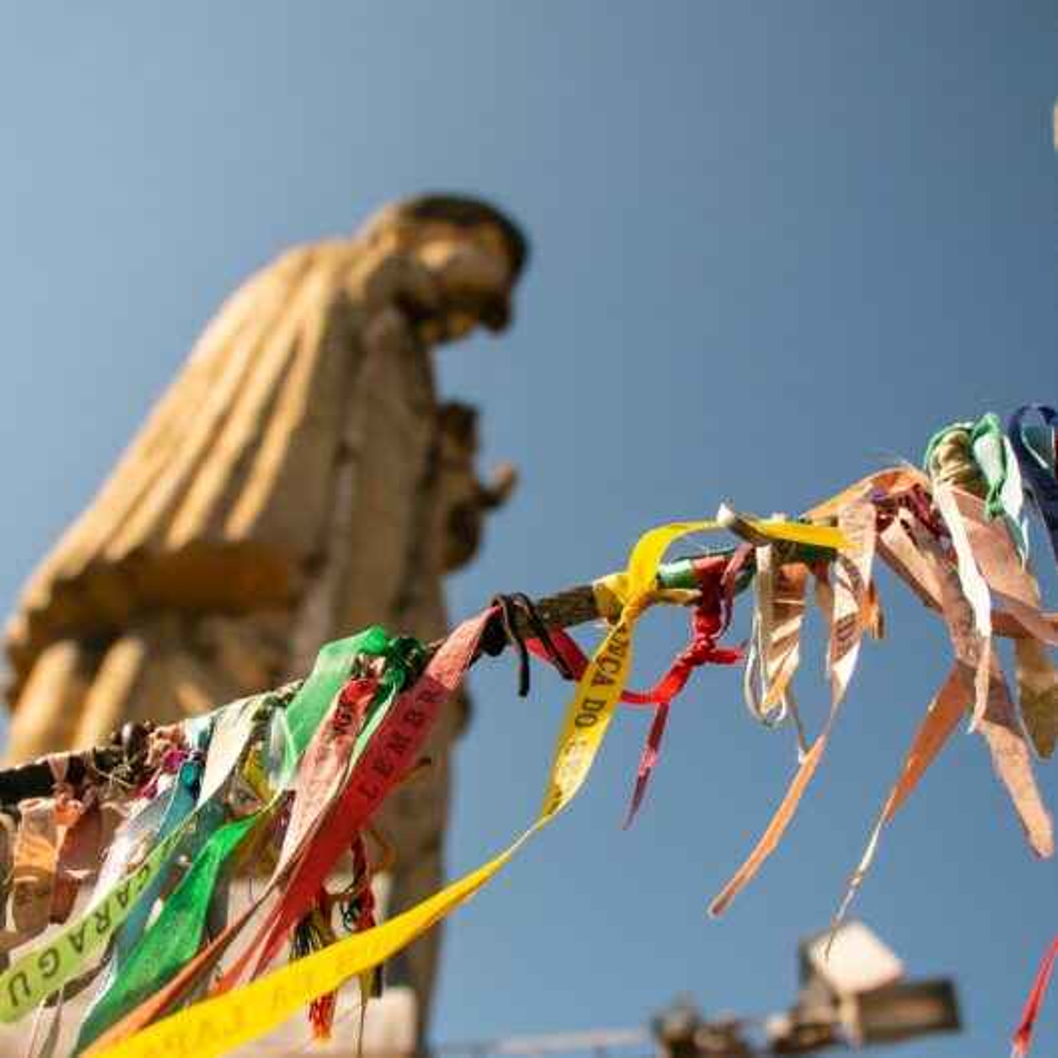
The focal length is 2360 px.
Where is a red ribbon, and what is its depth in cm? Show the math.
Position in the image: (368, 789)
Edges: (216, 993), (484, 613)
Span in the image = sqrt((484 - 216)^2 + (993 - 613)^2) = 465 px
Physical span ≈ 11.2 cm
Depth = focal length * physical span / span in the image = 2360 * 11.2 / 465 = 56.8 cm
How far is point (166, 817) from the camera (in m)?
0.60
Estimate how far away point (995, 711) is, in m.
0.53
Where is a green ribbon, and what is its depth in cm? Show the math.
Position in the image: (230, 839)
Edges: (82, 1047), (386, 635)
Span in the image = sqrt((386 - 82)^2 + (1047 - 635)^2) = 512 px
Physical span ≈ 12.3 cm
Depth = focal length * physical span / span in the image = 2360 * 12.3 / 512 = 56.7 cm
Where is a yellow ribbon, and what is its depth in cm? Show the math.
Position in the image: (404, 929)
Edges: (98, 1055), (805, 528)
Span in the image = sqrt((805 - 98)^2 + (1055 - 528)^2) = 882 px
Physical span ≈ 19.2 cm
Depth = focal length * physical span / span in the image = 2360 * 19.2 / 882 = 51.4 cm
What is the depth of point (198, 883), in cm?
56.8
